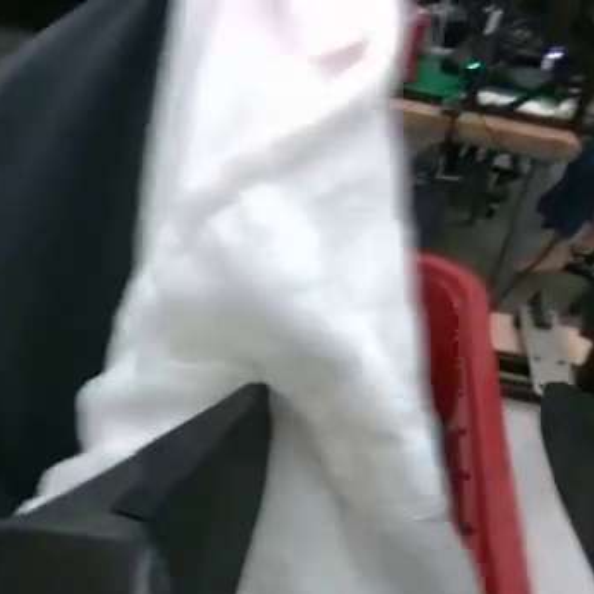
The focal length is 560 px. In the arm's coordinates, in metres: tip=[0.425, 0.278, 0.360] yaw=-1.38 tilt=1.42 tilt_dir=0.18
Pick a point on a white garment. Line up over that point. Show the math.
White garment: at (270, 301)
Going straight down, the gripper lands at: (405, 412)
Error right in the image ≈ -0.028 m
Error up in the image ≈ 0.003 m
Image right, in the arm's axes = (cos(yaw), sin(yaw)) = (cos(-1.38), sin(-1.38)) = (0.190, -0.982)
Image up, in the arm's axes = (-sin(yaw), cos(yaw)) = (0.982, 0.190)
Move = error right × image right + error up × image up = -0.028 × (0.190, -0.982) + 0.003 × (0.982, 0.190) = (-0.002, 0.028) m
Target = tip + move = (0.425, 0.278) + (-0.002, 0.028) = (0.423, 0.306) m
Length of the move = √((-0.002)² + 0.028²) = 0.028 m
Lined up before the move (within 0.02 m)? 0.028 ≥ 0.02, so no
